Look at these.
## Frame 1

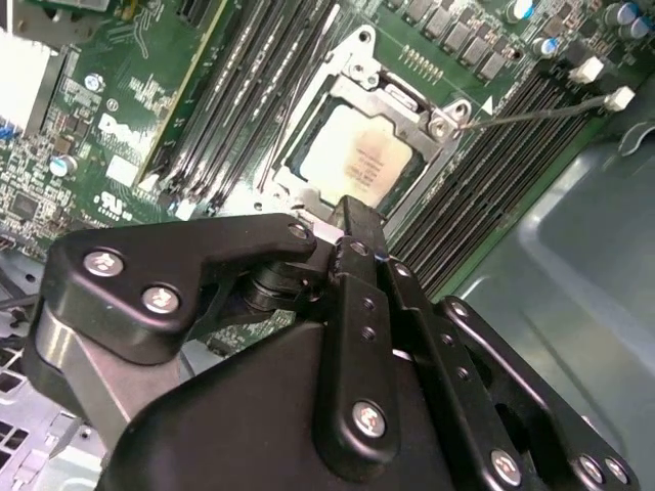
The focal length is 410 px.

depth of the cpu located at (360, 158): Approximately 195 mm
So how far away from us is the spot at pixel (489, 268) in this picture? Approximately 221 mm
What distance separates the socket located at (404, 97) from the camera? Approximately 185 mm
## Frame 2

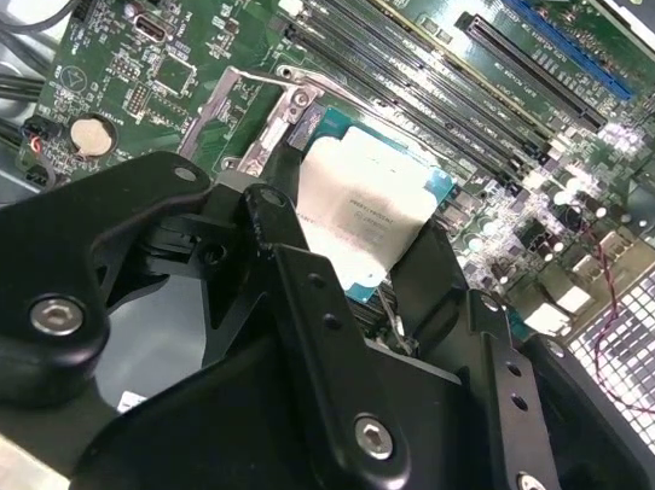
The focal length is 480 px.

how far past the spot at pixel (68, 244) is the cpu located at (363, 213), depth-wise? Approximately 74 mm
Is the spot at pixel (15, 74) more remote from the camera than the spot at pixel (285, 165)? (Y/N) Y
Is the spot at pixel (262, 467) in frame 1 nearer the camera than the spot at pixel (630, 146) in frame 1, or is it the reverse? The spot at pixel (262, 467) in frame 1
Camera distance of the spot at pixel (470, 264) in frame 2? Approximately 292 mm
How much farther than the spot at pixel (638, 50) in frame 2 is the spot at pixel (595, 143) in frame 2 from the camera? Approximately 90 mm
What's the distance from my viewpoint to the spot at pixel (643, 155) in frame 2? Approximately 261 mm
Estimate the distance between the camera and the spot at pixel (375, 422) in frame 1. Approximately 63 mm
